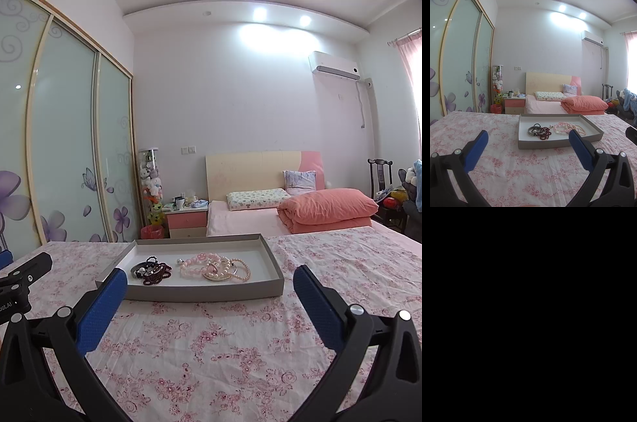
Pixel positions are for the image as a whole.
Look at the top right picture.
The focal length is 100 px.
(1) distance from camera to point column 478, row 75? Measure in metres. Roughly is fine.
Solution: About 1.51 metres
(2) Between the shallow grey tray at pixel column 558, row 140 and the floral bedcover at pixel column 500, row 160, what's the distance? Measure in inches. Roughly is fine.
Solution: About 7 inches
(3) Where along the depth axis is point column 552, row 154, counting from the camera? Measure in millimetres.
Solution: About 257 millimetres
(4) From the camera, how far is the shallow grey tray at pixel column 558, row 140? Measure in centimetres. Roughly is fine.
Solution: About 27 centimetres
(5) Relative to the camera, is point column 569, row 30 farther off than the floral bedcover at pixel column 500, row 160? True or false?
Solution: True
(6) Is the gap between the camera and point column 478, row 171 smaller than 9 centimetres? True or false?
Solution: False
